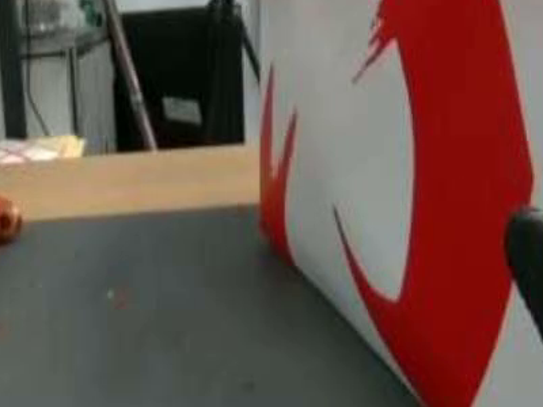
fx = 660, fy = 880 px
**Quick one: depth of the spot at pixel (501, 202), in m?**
about 0.219 m

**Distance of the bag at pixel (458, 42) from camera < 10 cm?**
no

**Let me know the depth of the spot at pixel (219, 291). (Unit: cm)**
about 39.3 cm

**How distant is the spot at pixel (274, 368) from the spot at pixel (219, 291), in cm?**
about 8.8 cm

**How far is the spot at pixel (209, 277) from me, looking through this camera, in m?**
about 0.411 m

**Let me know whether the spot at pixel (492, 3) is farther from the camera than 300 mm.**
no

